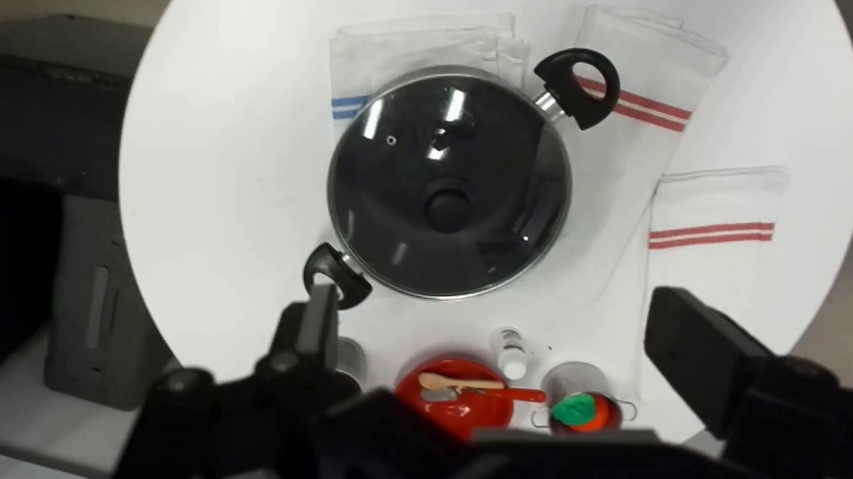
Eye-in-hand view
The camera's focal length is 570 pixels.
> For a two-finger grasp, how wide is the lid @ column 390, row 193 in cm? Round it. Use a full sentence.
The width across the lid @ column 390, row 193 works out to 24 centimetres.
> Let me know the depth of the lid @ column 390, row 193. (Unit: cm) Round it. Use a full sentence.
In this image, the depth of the lid @ column 390, row 193 is roughly 60 centimetres.
